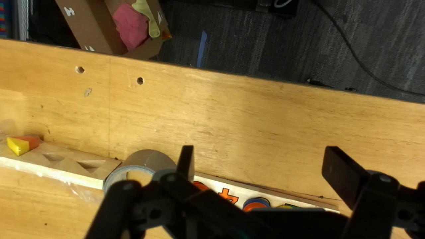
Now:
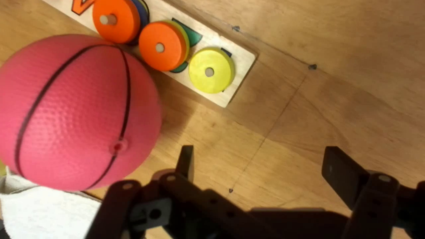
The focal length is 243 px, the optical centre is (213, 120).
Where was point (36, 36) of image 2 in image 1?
hidden
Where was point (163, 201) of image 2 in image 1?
on the gripper
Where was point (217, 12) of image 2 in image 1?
[308, 191]
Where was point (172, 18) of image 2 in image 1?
[285, 204]
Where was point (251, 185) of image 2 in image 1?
out of view
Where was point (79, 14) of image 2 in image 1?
hidden
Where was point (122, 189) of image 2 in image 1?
on the gripper
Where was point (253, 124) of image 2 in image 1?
out of view
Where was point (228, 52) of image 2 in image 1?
hidden
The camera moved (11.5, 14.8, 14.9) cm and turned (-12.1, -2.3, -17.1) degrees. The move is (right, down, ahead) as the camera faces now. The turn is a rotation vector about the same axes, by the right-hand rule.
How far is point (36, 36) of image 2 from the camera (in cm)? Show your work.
In image 1: hidden, so can't triangulate
Depth by eye: about 24.8 cm
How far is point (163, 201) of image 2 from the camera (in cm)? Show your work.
In image 1: it moves with the camera, so can't triangulate
Depth by eye: about 11.2 cm
